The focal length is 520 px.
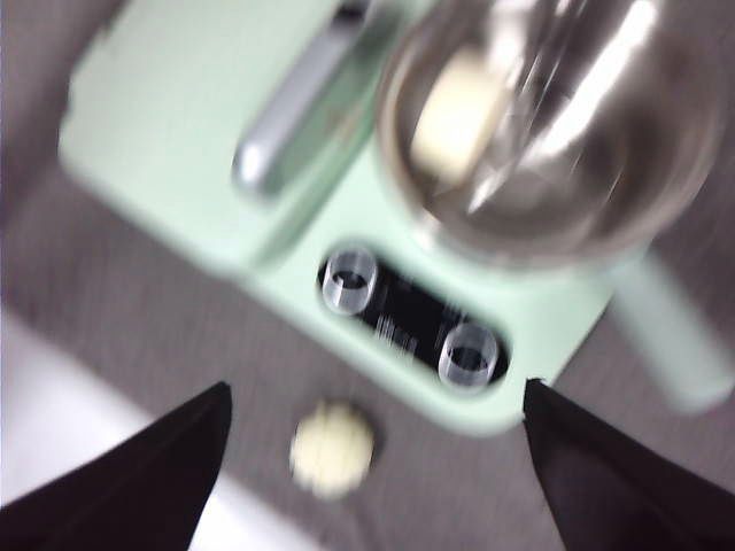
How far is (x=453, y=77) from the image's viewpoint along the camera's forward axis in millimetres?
263

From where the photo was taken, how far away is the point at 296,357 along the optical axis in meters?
0.389

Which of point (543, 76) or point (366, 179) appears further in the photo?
point (366, 179)

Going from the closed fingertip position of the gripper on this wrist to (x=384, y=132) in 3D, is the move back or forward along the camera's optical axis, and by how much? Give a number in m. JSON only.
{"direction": "forward", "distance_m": 0.137}

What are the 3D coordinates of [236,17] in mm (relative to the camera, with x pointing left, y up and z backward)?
(87, 158, -321)

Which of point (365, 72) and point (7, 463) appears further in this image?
point (7, 463)

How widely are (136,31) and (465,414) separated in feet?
1.047

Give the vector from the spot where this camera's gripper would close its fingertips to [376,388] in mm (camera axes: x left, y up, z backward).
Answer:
(1, -55, -258)

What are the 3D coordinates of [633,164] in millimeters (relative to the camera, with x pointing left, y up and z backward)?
(-129, 55, -261)

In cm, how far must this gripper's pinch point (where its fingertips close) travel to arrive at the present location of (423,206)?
15.3

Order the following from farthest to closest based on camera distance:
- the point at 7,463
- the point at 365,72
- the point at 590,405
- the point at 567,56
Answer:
the point at 7,463
the point at 590,405
the point at 365,72
the point at 567,56

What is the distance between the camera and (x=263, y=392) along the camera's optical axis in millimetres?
391

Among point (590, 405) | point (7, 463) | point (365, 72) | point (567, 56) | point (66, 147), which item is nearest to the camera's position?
point (567, 56)

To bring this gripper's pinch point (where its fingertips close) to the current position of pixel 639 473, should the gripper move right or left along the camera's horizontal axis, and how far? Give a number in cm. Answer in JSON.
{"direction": "right", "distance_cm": 4.0}

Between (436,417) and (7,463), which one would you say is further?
(7,463)

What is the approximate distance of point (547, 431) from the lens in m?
0.107

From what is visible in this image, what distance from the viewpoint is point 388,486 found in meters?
0.375

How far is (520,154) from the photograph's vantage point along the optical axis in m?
0.284

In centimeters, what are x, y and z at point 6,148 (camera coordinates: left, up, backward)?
(30.9, 10.5, -43.2)

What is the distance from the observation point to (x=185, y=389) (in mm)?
398

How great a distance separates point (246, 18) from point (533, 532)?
38.7 centimetres

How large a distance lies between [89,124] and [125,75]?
0.128 feet

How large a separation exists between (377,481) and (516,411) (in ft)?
0.408

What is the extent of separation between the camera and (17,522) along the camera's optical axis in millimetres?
69

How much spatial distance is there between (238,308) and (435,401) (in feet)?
0.560

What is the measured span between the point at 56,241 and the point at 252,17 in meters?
0.246

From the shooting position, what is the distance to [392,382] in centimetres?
32.6
